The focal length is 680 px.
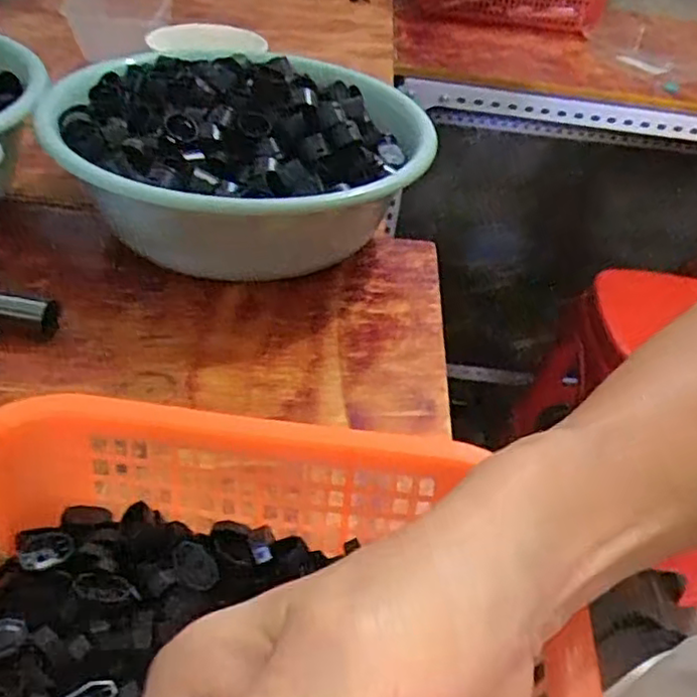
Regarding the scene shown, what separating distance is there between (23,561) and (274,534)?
10.5 cm

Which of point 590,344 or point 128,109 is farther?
point 590,344

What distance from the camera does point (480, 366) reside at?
1.287 m

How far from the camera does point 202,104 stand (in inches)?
20.33

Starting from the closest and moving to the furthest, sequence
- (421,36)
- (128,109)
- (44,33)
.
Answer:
(128,109)
(44,33)
(421,36)

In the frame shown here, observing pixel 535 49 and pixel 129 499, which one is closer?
pixel 129 499

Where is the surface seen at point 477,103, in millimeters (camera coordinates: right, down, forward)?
(186, -353, 971)

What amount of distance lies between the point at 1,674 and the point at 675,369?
27.6 centimetres

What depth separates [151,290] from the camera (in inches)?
19.78

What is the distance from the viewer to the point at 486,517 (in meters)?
0.175

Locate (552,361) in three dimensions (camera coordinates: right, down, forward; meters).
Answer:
(0.384, 0.024, 1.271)

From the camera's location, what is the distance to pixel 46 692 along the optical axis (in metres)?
0.249

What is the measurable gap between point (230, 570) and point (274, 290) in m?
0.260

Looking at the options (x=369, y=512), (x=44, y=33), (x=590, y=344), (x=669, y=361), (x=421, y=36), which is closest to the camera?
(x=669, y=361)

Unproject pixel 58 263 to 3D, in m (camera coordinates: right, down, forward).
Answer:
(-0.225, -0.066, 0.525)

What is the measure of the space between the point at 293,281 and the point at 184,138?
13.1 cm

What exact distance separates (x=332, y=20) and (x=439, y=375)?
2.798ft

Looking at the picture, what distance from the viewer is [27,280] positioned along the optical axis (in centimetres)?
50.3

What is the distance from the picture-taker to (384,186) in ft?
1.530

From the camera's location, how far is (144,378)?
1.431 feet

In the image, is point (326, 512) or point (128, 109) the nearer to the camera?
point (326, 512)

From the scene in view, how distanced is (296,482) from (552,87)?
0.906 m

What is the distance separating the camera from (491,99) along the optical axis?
3.209ft
